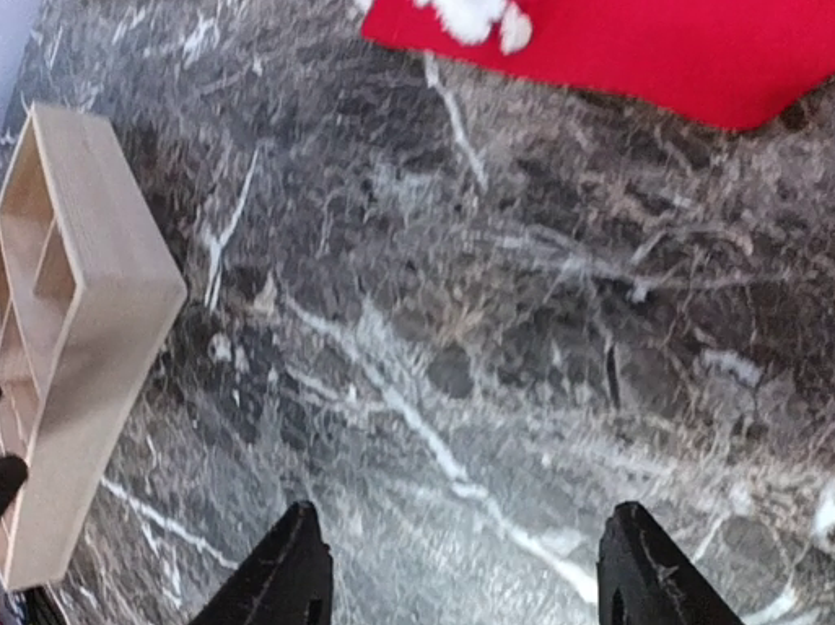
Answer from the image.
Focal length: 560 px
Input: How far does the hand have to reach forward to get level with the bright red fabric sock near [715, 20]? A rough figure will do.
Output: About 9 centimetres, forward only.
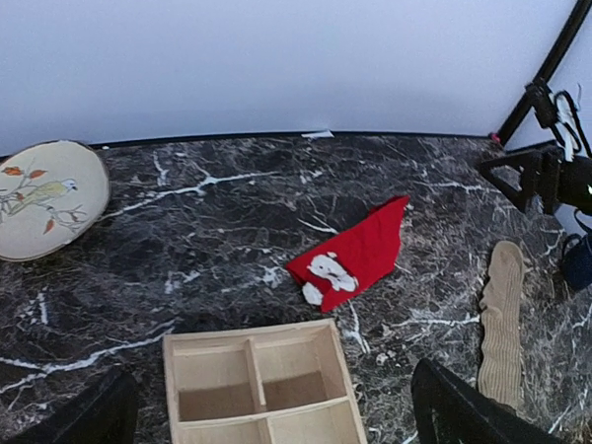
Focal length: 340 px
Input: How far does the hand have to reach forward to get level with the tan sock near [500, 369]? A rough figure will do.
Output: About 17 centimetres, forward only.
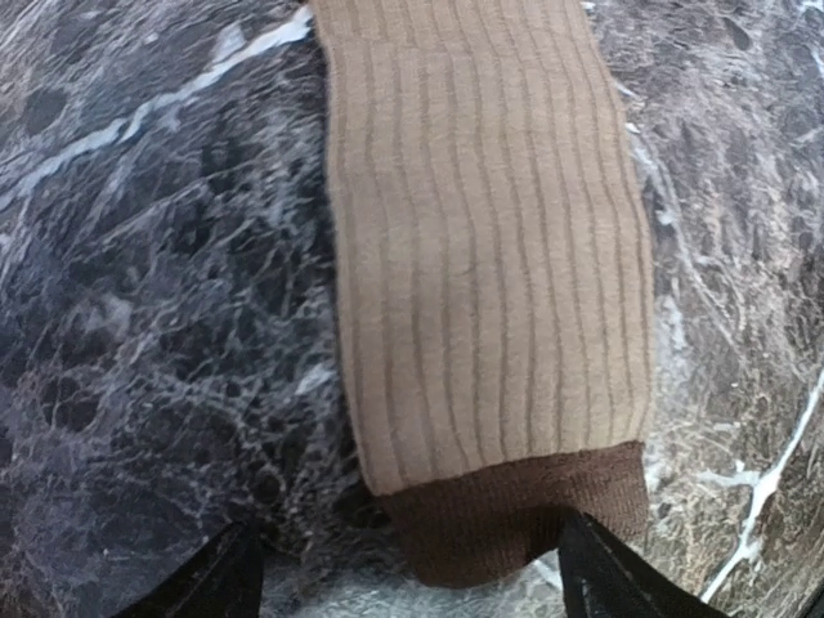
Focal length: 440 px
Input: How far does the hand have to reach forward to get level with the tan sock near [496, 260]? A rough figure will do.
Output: About 3 centimetres, forward only.
